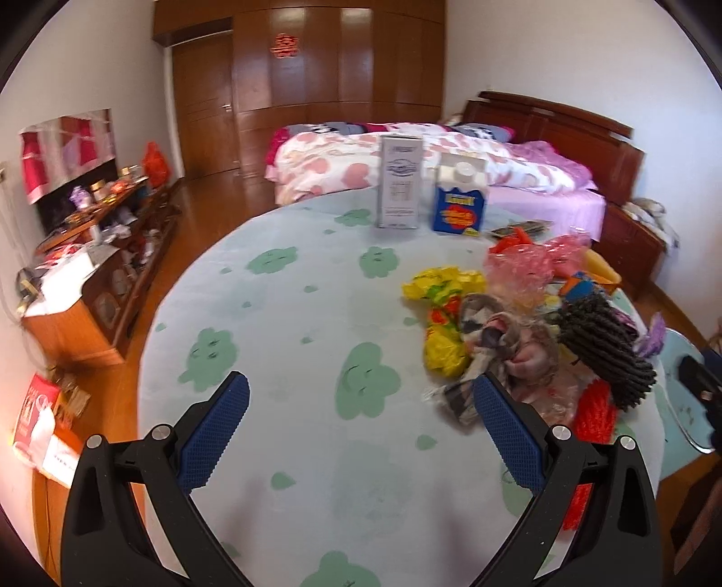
> What is the distance between the camera and the cloud-print cloth at column 280, row 325 (centimeters)?
23.1
> What distance is the pink bag at column 524, row 267 from the camera at (centimeters)?
18.1
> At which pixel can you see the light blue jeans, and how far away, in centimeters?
not in view
> At which pixel can you see a yellow wrapper, and how far away, in centimeters?
column 445, row 289, 22.3 cm
> Give me the depth of the surface at column 175, row 250. Answer in centimeters.
155.6
> Relative to the surface at column 171, row 305, how far back does the surface at column 188, row 251 sit (centimeters)?
130.7
> the grey crumpled wrapper further than 30 cm from cam
Reply YES or NO.
NO
